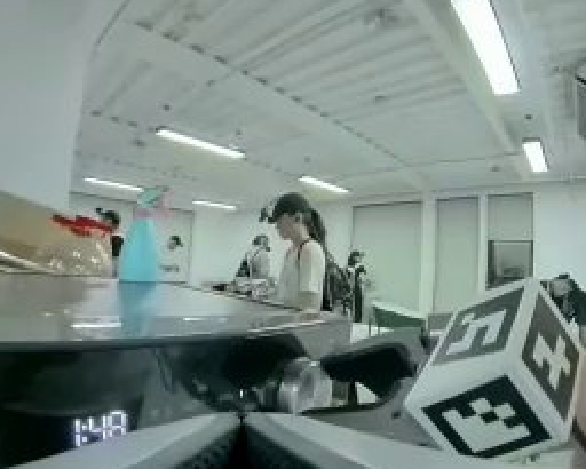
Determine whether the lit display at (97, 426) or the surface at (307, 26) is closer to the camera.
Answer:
The lit display at (97, 426).
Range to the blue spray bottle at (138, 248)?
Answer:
It's 2.0 feet away.
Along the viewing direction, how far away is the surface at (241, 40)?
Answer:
It's roughly 8.1 feet from the lens.
